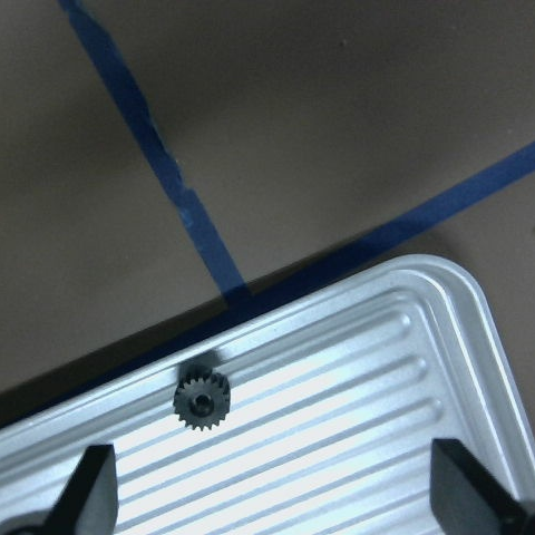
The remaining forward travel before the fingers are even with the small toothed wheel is 38 mm.
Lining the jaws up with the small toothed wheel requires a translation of 24 mm left and 3 mm up.
